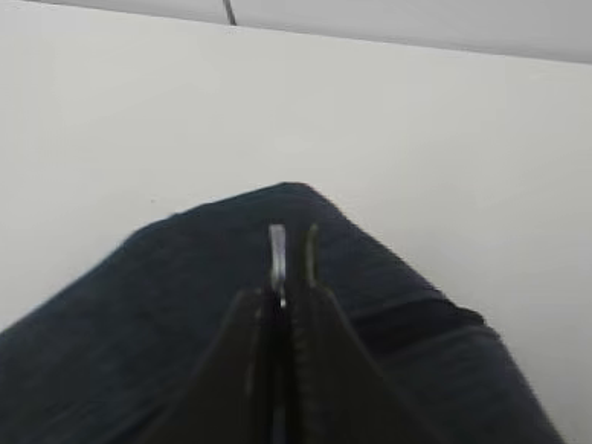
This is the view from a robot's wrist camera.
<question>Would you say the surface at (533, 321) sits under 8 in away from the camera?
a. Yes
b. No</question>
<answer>b</answer>
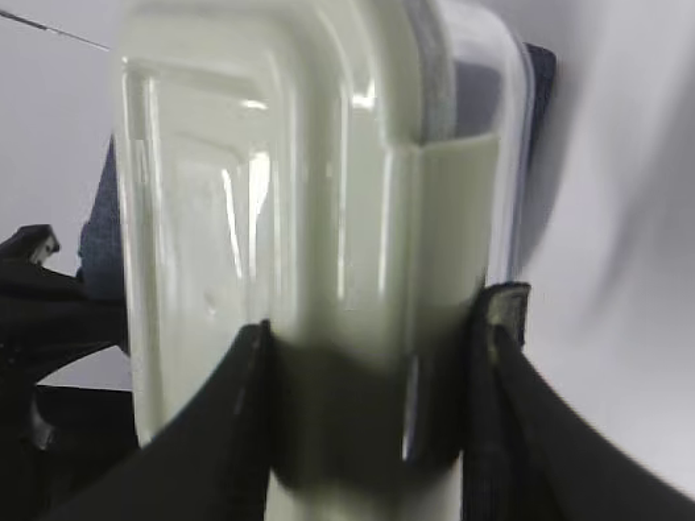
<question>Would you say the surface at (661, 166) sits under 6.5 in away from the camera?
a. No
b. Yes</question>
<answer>a</answer>
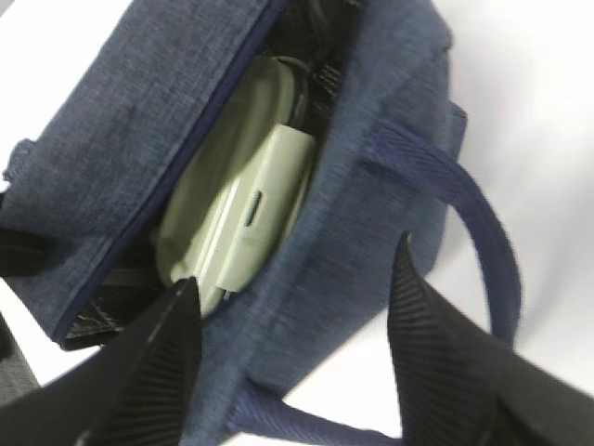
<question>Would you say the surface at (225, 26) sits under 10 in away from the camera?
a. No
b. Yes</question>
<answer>b</answer>
